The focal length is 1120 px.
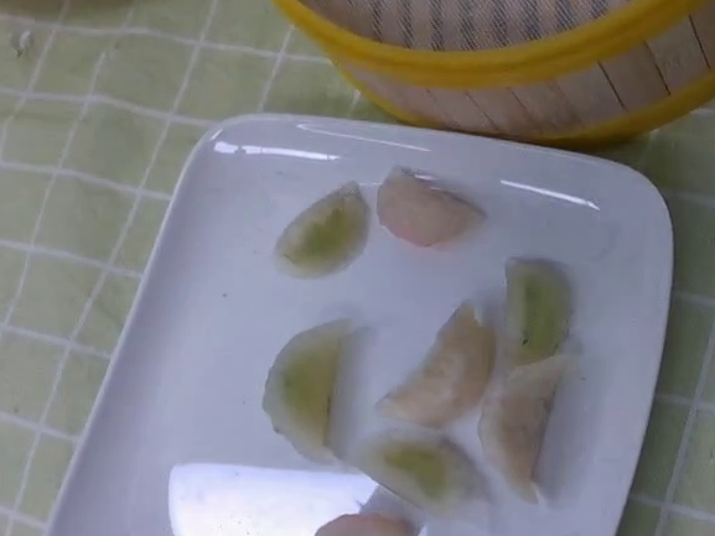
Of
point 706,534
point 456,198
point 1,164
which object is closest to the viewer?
point 706,534

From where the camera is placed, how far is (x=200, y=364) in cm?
50.4

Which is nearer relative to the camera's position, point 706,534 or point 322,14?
point 706,534

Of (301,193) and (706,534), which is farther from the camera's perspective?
(301,193)

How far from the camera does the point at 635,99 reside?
43.1cm

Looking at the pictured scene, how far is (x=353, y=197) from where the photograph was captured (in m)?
0.493

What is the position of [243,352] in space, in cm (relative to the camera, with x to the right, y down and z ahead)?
(-4.8, 3.6, 49.5)

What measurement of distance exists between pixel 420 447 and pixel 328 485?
4.4 centimetres

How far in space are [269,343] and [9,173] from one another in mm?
192

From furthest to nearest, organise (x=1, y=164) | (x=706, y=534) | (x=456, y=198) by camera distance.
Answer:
(x=1, y=164), (x=456, y=198), (x=706, y=534)

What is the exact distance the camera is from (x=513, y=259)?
447 mm

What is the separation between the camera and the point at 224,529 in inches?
18.45

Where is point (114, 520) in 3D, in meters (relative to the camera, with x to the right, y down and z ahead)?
(-0.101, 0.107, 0.491)

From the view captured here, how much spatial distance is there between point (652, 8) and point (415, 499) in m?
0.200

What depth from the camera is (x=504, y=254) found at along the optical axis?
45.2 centimetres

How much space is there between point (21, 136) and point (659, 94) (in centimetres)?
33.3

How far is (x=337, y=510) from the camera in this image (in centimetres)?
44.5

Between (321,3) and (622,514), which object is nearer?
(622,514)

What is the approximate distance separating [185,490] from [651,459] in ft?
0.651

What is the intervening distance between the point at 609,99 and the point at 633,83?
1.2 centimetres

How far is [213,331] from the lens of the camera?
50.6 cm

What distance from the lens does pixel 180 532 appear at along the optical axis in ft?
1.569

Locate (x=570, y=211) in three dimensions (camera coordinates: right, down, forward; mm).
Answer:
(83, -23, 440)
